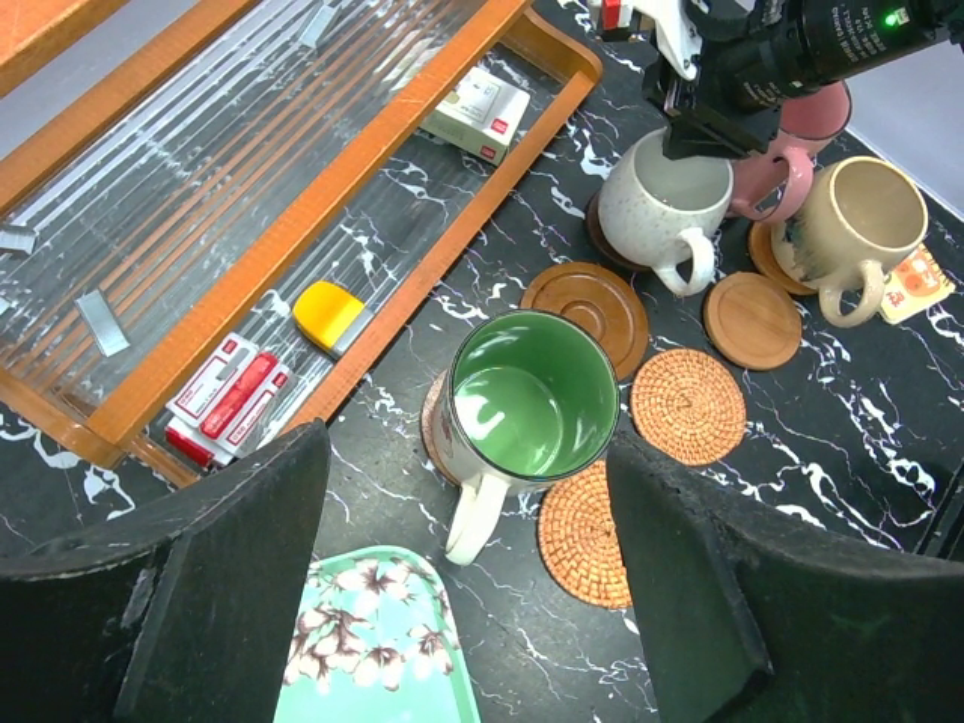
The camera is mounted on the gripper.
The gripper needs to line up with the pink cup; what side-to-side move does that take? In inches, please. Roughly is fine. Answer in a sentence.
The lateral move that lines the hand up with the pink cup is 10 inches to the right.
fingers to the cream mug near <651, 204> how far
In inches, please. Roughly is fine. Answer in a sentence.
The gap between the jaw tips and the cream mug near <651, 204> is about 13 inches.
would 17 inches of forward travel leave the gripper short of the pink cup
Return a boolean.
false
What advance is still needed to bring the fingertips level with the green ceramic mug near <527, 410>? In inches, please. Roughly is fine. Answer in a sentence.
Along where the gripper points, the separation between its tips and the green ceramic mug near <527, 410> is 7 inches.
